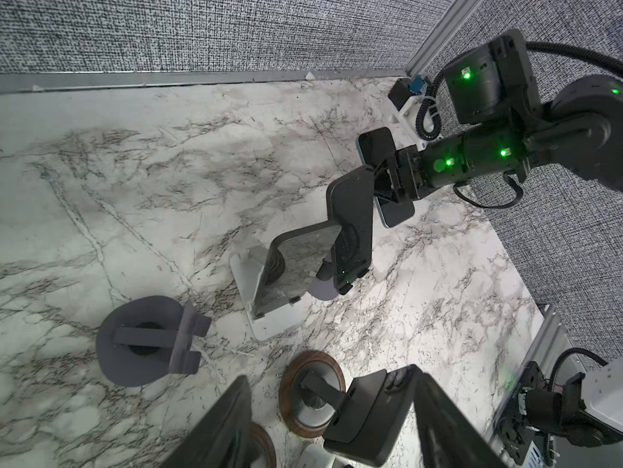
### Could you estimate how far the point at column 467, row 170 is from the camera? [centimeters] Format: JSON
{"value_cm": 29}

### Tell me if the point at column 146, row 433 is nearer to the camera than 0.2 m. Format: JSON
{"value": false}

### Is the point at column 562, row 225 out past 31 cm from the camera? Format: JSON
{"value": true}

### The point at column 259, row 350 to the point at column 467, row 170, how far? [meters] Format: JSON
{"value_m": 0.33}

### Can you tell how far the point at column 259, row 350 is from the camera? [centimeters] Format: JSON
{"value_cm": 34}

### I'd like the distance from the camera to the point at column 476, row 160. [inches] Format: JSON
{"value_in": 11}

